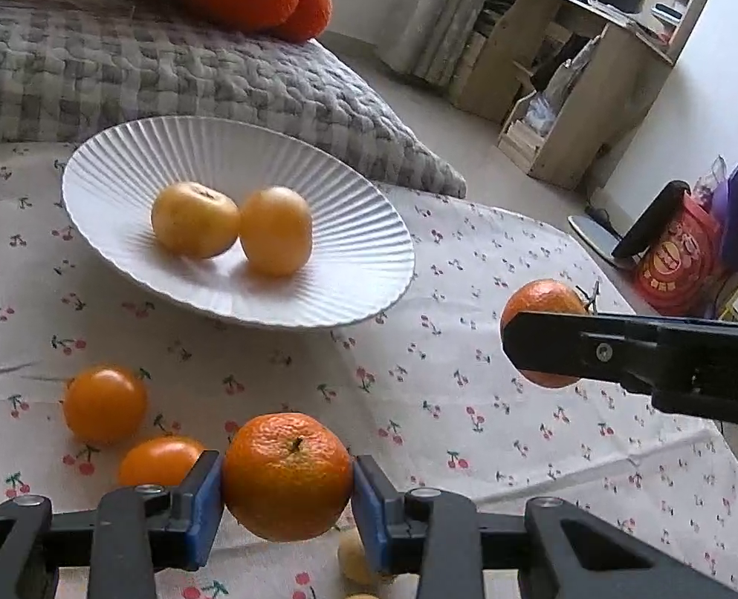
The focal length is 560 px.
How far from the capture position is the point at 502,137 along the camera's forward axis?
2168mm

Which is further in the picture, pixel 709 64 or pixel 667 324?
pixel 709 64

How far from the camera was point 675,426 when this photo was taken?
0.427 m

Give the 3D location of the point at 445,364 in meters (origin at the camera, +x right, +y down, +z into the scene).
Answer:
(0.050, 0.041, 0.355)

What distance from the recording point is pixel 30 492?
17.8cm

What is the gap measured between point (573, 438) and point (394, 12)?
7.911 feet

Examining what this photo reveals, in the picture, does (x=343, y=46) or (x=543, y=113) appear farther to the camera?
(x=343, y=46)

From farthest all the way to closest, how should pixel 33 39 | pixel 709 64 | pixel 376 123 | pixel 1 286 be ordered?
1. pixel 709 64
2. pixel 376 123
3. pixel 33 39
4. pixel 1 286

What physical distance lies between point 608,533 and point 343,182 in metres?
0.335

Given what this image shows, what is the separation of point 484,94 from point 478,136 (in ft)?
1.206

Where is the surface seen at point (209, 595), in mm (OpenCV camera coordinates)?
(-57, 112, 182)

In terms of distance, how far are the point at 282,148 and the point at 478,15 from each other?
7.487ft

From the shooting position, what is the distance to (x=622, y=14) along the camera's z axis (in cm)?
164.9

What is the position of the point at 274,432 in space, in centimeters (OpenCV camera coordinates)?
(-2.4, 3.4, 13.6)

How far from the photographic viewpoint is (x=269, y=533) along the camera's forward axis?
5.23 inches

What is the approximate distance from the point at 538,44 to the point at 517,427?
2446 mm

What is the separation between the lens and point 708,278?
4.932ft

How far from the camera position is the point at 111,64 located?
364 mm

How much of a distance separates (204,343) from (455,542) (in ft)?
0.713

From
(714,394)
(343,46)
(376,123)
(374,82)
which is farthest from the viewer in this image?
(343,46)

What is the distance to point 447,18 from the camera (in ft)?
7.266

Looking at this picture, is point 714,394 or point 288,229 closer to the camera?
point 714,394

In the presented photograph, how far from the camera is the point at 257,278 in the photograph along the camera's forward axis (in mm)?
316
